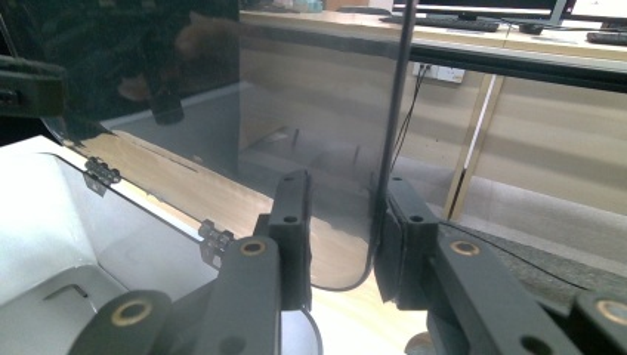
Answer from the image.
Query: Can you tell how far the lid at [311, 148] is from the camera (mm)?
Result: 95
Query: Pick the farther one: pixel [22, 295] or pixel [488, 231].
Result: pixel [488, 231]
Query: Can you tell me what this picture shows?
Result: A dark robot gripper is at the edge of a smoky, see-through hinged panel attached to a white container, with desks, keyboards and monitors in the background.
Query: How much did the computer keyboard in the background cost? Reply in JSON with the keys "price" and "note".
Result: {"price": null, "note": "The photo doesn't show what the keyboard cost."}
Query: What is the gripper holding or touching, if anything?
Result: The edge of a see-through, smoky panel
